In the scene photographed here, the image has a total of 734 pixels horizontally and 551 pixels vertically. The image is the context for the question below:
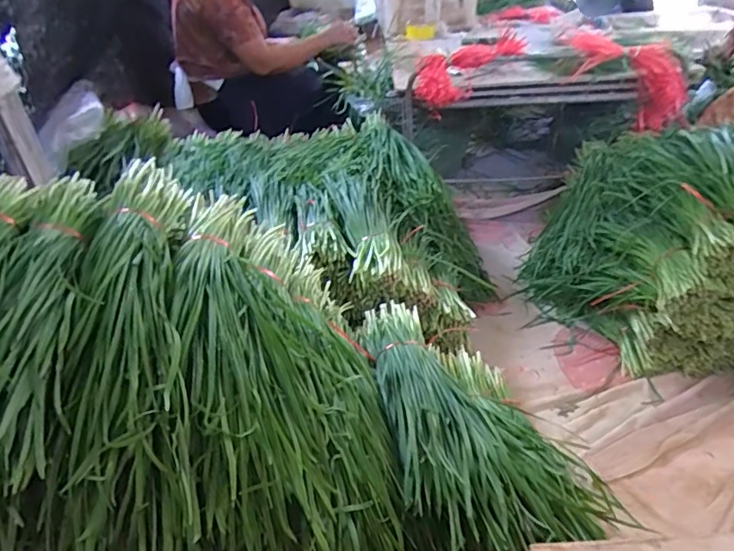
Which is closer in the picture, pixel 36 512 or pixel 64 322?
pixel 36 512

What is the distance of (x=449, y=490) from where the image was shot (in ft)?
2.12

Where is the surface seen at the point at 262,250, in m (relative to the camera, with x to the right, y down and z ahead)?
(-0.170, -0.040, 0.826)

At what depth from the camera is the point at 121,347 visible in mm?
553

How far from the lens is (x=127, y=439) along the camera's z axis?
19.25 inches

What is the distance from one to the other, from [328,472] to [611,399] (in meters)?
0.70

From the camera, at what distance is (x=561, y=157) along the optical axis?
6.154ft

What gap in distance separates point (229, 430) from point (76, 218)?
1.246 ft

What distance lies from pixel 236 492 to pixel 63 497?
16.1cm

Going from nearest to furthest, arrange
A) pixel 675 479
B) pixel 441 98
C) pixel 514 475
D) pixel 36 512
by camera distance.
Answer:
1. pixel 36 512
2. pixel 514 475
3. pixel 675 479
4. pixel 441 98

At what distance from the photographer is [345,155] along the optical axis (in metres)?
1.30

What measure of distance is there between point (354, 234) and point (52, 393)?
67.6 centimetres

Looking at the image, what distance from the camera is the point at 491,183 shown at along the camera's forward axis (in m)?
1.74

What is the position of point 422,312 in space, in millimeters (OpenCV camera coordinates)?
(114, 77, 1043)

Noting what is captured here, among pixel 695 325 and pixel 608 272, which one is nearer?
pixel 695 325

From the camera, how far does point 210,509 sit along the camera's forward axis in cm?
51.2

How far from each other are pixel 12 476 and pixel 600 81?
1584mm

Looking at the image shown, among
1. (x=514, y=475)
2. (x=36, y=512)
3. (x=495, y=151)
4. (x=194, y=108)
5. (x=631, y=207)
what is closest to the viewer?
(x=36, y=512)

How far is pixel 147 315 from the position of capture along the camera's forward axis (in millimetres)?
591

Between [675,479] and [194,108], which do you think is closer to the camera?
[675,479]

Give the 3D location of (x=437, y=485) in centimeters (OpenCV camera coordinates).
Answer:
(9.0, 26.7, 64.7)

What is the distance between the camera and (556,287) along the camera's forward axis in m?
1.25

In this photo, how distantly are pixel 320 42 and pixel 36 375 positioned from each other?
137.3cm
